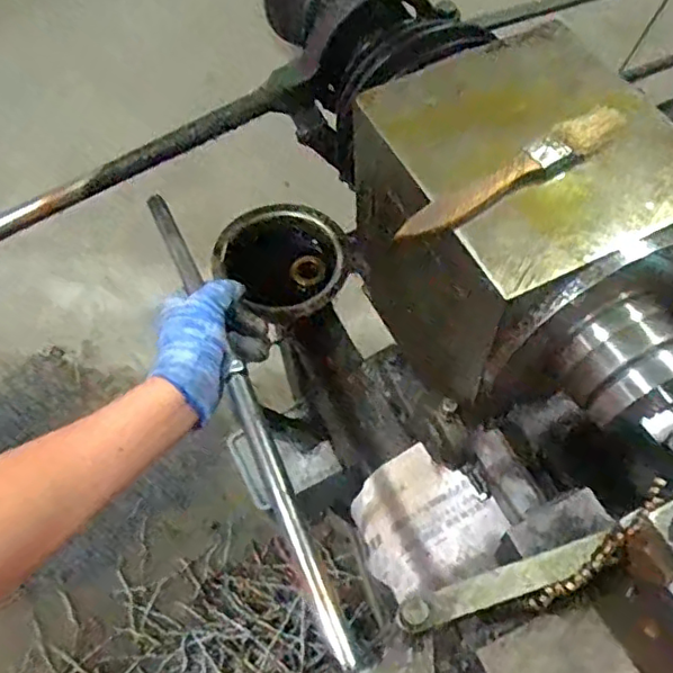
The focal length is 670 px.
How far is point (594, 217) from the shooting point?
1.171 ft

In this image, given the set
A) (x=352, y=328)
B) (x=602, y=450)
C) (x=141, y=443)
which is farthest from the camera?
(x=352, y=328)

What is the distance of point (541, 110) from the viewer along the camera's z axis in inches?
16.27

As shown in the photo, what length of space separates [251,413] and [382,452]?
200mm

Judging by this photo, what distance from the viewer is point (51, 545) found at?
1.325 feet

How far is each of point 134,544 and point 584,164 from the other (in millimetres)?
1168

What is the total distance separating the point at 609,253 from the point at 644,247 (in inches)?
0.78

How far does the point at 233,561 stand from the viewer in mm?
1262

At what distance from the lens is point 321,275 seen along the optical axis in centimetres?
68.1

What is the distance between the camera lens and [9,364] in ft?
4.906

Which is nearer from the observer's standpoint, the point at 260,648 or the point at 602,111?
the point at 602,111

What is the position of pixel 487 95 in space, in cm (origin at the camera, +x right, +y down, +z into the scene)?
(9.5, -15.2, 42.0)

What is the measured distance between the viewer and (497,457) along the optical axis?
477 mm

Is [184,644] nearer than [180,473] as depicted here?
Yes

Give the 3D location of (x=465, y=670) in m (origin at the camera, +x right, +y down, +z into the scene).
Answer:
(0.076, 0.197, 0.393)

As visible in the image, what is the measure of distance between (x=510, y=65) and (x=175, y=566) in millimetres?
1121

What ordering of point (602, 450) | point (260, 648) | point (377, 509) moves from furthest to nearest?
1. point (260, 648)
2. point (377, 509)
3. point (602, 450)

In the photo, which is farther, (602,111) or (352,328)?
(352,328)

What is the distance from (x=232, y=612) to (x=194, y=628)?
2.94 inches

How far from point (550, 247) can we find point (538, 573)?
18.8 cm

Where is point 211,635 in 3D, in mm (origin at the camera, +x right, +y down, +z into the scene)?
(-224, 533, 1189)

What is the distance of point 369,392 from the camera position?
2.154 feet

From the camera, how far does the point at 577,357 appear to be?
15.21 inches
